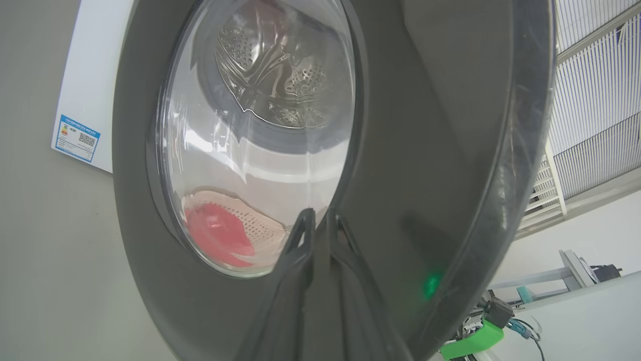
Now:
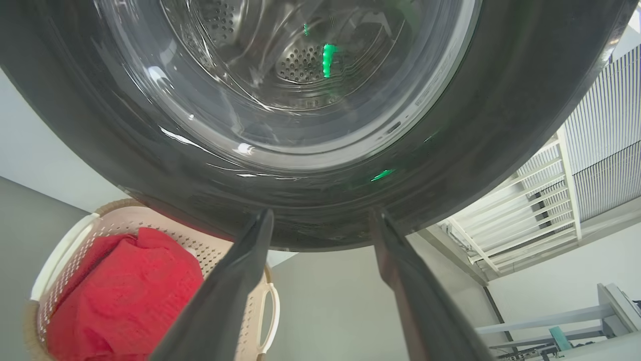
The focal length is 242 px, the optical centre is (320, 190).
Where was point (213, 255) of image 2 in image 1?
hidden
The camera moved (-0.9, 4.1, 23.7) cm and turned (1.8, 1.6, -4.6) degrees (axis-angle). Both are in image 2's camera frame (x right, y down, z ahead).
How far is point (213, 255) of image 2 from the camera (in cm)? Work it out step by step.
Match in image 1: hidden, so can't triangulate
Depth by eye ≈ 43.3 cm
